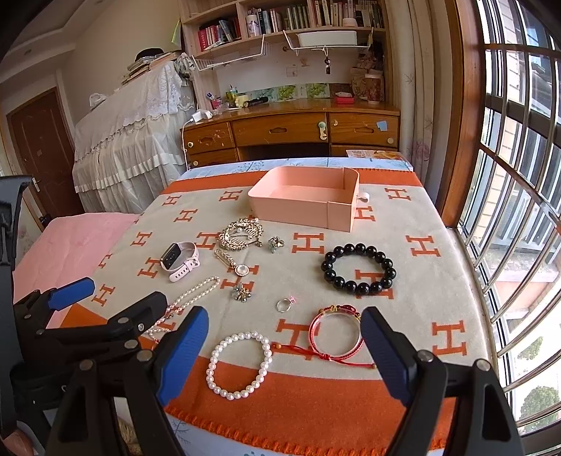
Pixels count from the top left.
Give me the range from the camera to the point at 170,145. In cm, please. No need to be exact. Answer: 123 centimeters.
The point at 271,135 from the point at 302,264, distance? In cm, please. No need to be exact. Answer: 94 centimeters.
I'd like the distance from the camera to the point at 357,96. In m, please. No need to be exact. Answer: 1.16 meters.
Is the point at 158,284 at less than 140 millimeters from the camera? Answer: No.
